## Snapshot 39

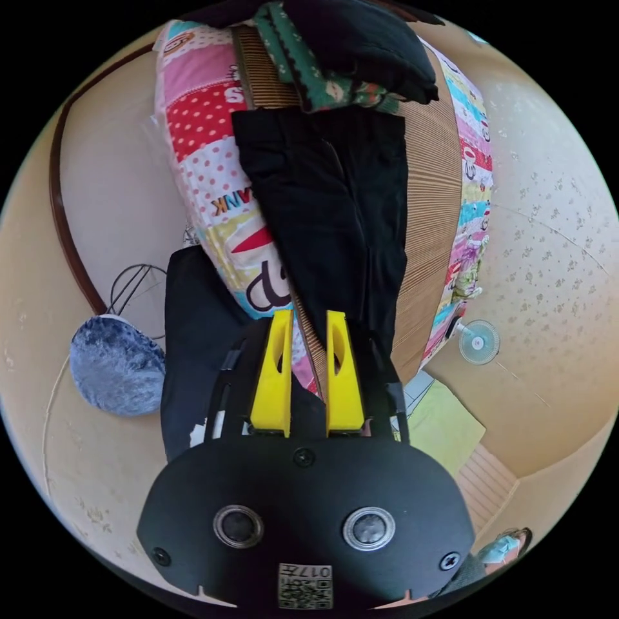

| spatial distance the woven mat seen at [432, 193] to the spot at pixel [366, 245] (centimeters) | 35.6 |
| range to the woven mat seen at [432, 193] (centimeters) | 39.4 |
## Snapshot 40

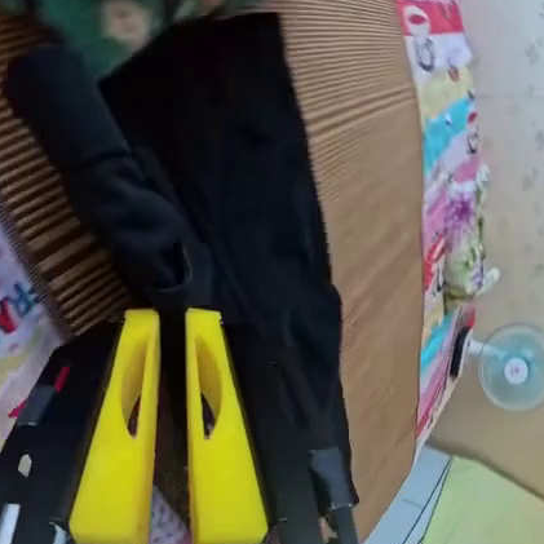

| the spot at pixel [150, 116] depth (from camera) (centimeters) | 25.4 |
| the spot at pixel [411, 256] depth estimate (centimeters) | 78.5 |
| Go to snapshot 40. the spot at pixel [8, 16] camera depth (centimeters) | 16.2 |
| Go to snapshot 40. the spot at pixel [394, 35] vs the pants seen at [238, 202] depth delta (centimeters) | 28.7 |
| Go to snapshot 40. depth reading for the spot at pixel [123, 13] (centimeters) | 16.4 |
